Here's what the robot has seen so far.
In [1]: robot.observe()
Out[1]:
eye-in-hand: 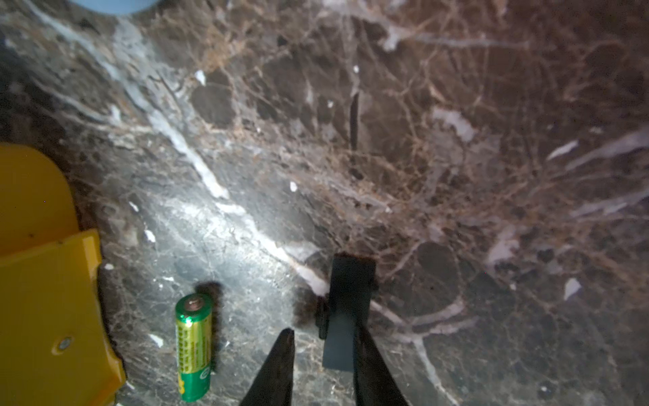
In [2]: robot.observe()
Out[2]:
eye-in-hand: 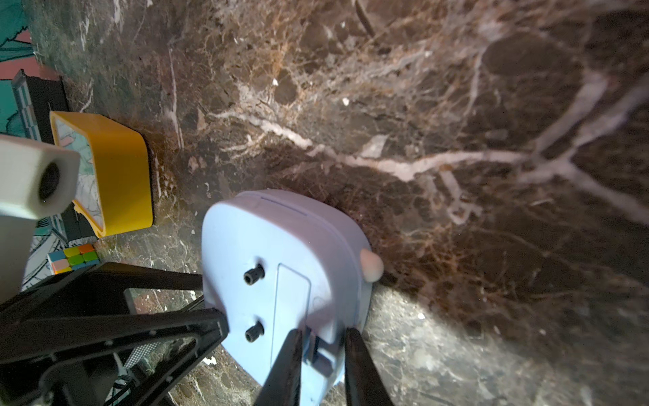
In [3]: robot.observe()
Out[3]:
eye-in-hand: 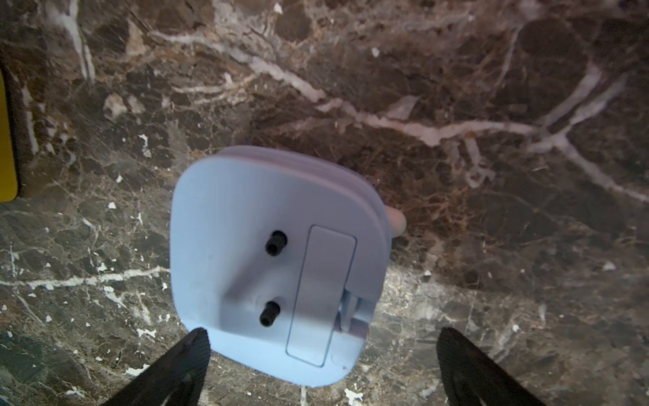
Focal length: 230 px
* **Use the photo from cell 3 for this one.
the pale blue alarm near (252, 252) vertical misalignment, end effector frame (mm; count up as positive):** 34
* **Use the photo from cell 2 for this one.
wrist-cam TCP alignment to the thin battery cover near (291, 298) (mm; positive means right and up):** -13, 14
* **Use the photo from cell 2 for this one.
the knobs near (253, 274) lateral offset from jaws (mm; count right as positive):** -30
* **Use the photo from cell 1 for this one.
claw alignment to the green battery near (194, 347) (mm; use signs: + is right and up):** -55, -5
